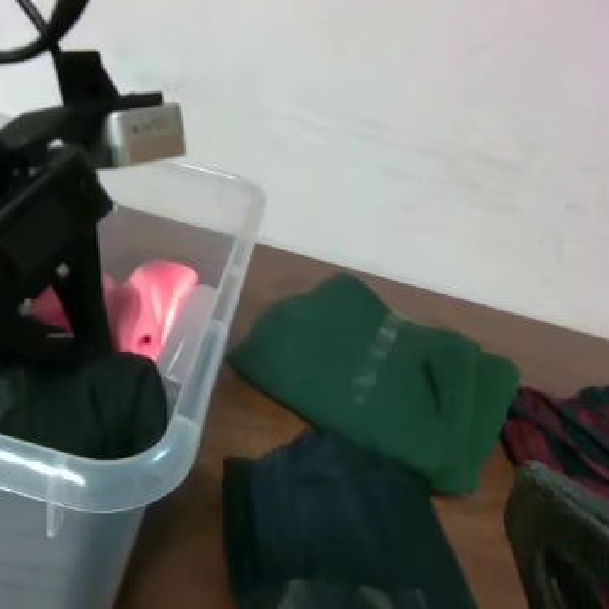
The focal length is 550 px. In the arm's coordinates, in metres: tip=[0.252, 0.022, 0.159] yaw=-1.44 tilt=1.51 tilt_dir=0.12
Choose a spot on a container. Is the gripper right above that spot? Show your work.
Container: at (190, 422)
Spot straight below the gripper: below the image
Offset right in the image ≈ -0.008 m
Offset up in the image ≈ 0.057 m
Image right, in the arm's axes = (cos(yaw), sin(yaw)) = (cos(-1.44), sin(-1.44)) = (0.130, -0.991)
Image up, in the arm's axes = (-sin(yaw), cos(yaw)) = (0.991, 0.130)
Move = offset right · image right + offset up · image up = -0.008 · (0.130, -0.991) + 0.057 · (0.991, 0.130) = (0.055, 0.015) m
New position = tip + move = (0.252, 0.022) + (0.055, 0.015) = (0.307, 0.037) m
Length of the move = √(0.055² + 0.015²) = 0.057 m
Lined up (within 0.02 m)? 0.057 ≥ 0.02, so no
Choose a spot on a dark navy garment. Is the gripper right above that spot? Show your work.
Dark navy garment: at (351, 506)
Spot straight below the gripper: below the image
Offset right in the image ≈ 0.080 m
Offset up in the image ≈ 0.122 m
Image right, in the arm's axes = (cos(yaw), sin(yaw)) = (cos(-1.44), sin(-1.44)) = (0.130, -0.991)
Image up, in the arm's axes = (-sin(yaw), cos(yaw)) = (0.991, 0.130)
Move = offset right · image right + offset up · image up = 0.080 · (0.130, -0.991) + 0.122 · (0.991, 0.130) = (0.131, -0.063) m
New position = tip + move = (0.252, 0.022) + (0.131, -0.063) = (0.383, -0.041) m
Length of the move = √(0.131² + (-0.063)²) = 0.145 m
Lined up (within 0.02 m)? 0.145 ≥ 0.02, so no
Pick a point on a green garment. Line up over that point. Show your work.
Green garment: at (378, 373)
Spot straight below the gripper: below the image
Offset right in the image ≈ 0.115 m
Offset up in the image ≈ 0.229 m
Image right, in the arm's axes = (cos(yaw), sin(yaw)) = (cos(-1.44), sin(-1.44)) = (0.130, -0.991)
Image up, in the arm's axes = (-sin(yaw), cos(yaw)) = (0.991, 0.130)
Move = offset right · image right + offset up · image up = 0.115 · (0.130, -0.991) + 0.229 · (0.991, 0.130) = (0.242, -0.084) m
New position = tip + move = (0.252, 0.022) + (0.242, -0.084) = (0.494, -0.062) m
Length of the move = √(0.242² + (-0.084)²) = 0.256 m
Lined up already (within 0.02 m)? 0.256 ≥ 0.02, so no
